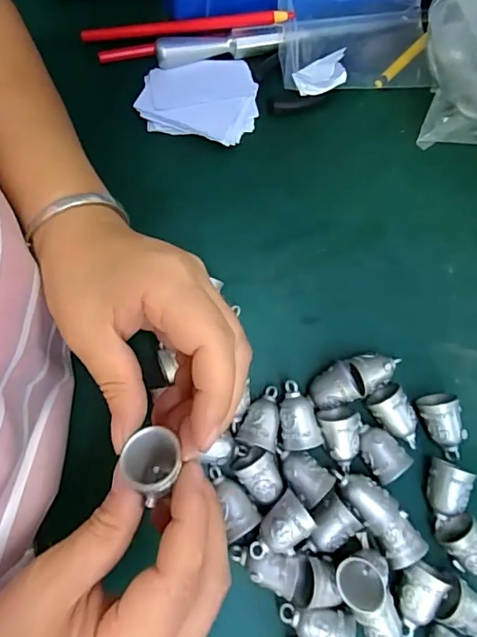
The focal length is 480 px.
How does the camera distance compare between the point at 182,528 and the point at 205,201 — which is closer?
the point at 182,528

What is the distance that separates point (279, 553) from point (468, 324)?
0.628 ft

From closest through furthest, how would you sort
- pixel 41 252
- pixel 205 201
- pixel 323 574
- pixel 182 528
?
pixel 182 528
pixel 41 252
pixel 323 574
pixel 205 201

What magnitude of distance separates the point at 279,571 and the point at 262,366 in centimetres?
10.9

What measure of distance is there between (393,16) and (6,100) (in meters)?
0.315

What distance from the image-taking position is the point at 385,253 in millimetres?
346

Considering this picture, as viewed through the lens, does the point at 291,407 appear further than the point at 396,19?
No

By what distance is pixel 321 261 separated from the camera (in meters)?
0.342

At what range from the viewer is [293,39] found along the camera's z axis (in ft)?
1.137

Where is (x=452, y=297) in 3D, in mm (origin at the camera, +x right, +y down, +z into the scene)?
(149, -23, 347)

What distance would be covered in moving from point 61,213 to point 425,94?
0.298m

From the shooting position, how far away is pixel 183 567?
197 millimetres

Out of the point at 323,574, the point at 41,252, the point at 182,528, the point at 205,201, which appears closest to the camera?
the point at 182,528

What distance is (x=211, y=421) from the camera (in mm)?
195

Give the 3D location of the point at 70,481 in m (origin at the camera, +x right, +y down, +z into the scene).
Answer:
(-0.099, 0.086, 0.300)

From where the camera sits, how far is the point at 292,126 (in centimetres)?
35.2

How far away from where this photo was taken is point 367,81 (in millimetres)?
359

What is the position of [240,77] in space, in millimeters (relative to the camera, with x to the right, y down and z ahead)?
(1, -190, 339)

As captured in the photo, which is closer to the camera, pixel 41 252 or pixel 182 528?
pixel 182 528

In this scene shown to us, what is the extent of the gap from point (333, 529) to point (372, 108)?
0.954 feet

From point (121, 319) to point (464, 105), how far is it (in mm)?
274

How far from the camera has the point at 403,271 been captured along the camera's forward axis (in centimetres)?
34.5

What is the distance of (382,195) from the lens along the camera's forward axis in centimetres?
35.3
